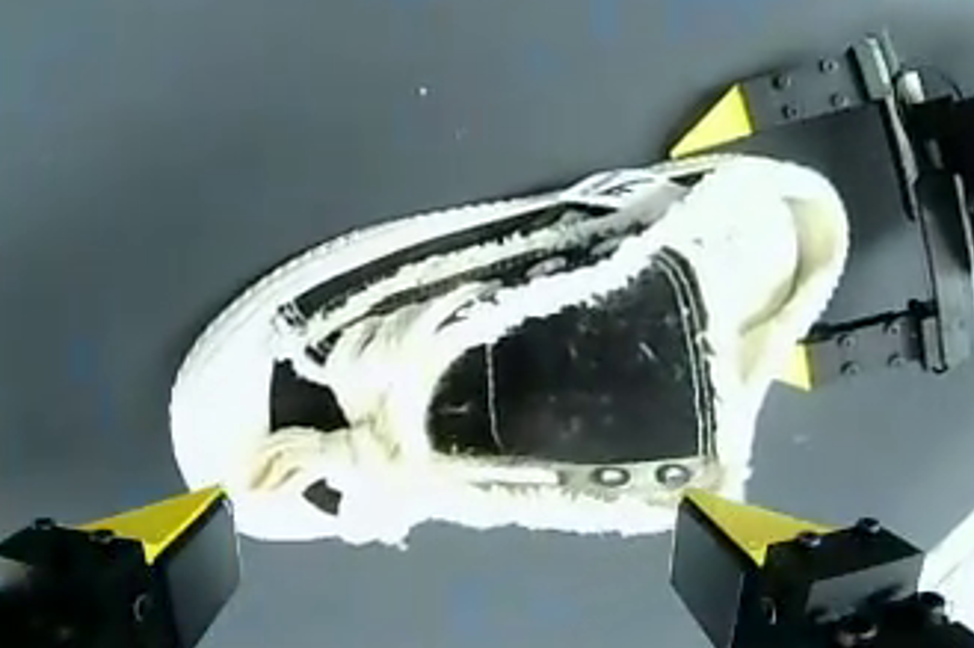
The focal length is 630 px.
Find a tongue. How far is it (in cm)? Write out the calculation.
Location: (602, 383)
Edges: (446, 373), (703, 353)
Size in pixels = √((703 - 446)² + (373 - 353)²) = 258 px
Physical size ≈ 6.8 cm
Distance from the camera = focal length × physical size / size in pixels = 630 × 6.8 / 258 = 16.6 cm
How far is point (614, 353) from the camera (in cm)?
15.9
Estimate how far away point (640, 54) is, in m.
0.24
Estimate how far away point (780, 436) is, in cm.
27.0
